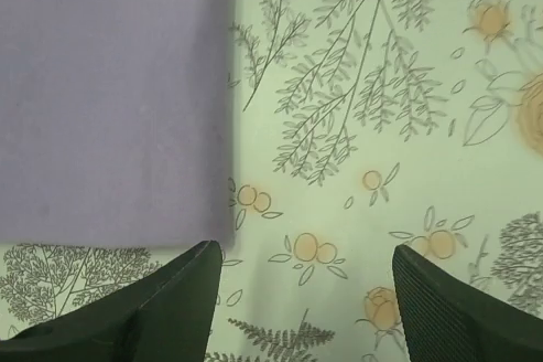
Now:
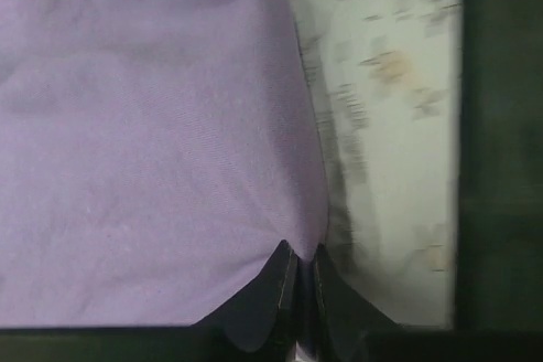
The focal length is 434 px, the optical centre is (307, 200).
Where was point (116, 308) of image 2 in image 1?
[483, 146]
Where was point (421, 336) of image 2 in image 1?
on the gripper
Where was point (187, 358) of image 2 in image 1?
on the gripper
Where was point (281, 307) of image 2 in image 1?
on the gripper
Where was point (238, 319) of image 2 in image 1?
on the gripper
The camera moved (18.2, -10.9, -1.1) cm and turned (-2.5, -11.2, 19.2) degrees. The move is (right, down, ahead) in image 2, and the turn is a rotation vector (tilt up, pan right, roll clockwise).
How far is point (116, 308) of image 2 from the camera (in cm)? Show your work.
Match in image 1: (483, 146)
Lens distortion: small
Corrected for the turn = (483, 146) rotated by (2.5, 11.2, -19.2) degrees = (557, 44)
Shift in x = 557 - 116 = 441 px
Pixels from centre = 557 - 307 = 250 px
Depth = (focal length * move right - pixels from centre * move ahead) / shift = (434 * 18.2 - 250 * (-1.1)) / 441 = (7898.8 - (-275)) / 441 = 8173.8 / 441 = 18.5 cm
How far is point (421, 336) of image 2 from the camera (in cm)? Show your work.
Match in image 1: it moves with the camera, so can't triangulate
Depth ≈ 3.3 cm
